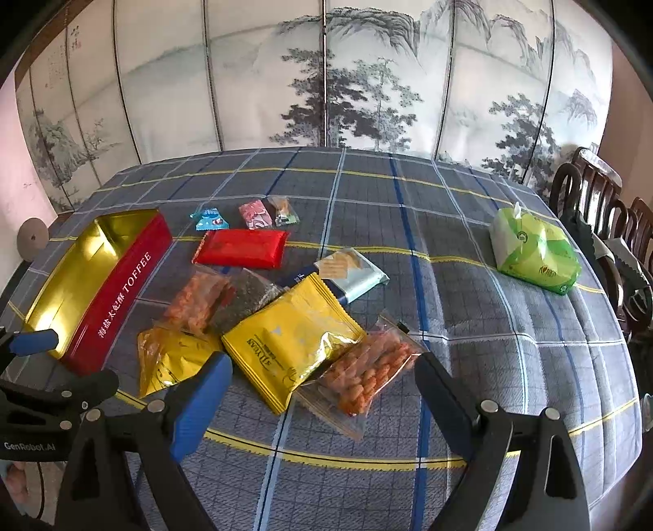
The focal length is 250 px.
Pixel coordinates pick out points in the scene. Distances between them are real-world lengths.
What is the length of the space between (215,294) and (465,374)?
23.1 cm

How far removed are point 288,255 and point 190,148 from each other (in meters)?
1.101

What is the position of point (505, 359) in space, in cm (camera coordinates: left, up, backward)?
(-16.4, -6.9, -17.3)

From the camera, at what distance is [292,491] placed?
12.8 centimetres

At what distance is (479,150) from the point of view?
848 mm

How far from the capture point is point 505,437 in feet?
0.157

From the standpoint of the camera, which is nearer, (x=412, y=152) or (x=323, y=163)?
(x=323, y=163)

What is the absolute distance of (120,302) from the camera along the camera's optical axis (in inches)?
8.36

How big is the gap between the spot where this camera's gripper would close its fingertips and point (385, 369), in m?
0.069

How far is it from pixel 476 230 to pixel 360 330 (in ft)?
0.841

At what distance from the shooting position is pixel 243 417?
164 millimetres

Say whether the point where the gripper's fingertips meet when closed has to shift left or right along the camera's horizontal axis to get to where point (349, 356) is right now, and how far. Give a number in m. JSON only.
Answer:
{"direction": "right", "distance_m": 0.020}

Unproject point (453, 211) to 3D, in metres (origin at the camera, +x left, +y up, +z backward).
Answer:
(-0.211, 0.113, -0.352)

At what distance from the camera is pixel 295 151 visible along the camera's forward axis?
516mm

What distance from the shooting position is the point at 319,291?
0.704 ft

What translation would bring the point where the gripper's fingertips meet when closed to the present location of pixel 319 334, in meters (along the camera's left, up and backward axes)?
(0.003, -0.003, -0.058)

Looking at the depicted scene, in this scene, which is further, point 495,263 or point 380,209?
point 380,209

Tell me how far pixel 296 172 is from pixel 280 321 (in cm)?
34.1

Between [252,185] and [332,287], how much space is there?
27.7 cm

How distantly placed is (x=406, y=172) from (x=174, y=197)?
452 mm

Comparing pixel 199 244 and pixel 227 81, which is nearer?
pixel 199 244

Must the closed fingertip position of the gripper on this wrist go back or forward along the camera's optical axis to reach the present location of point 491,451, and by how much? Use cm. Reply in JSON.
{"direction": "back", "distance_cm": 8.5}

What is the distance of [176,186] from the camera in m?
0.434

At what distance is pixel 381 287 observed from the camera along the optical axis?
0.249 metres

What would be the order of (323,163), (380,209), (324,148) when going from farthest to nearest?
(324,148)
(323,163)
(380,209)

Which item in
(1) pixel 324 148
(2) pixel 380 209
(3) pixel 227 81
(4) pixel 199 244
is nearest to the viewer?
(4) pixel 199 244

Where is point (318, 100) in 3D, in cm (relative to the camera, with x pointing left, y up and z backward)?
(1.1, 69.6, -78.1)
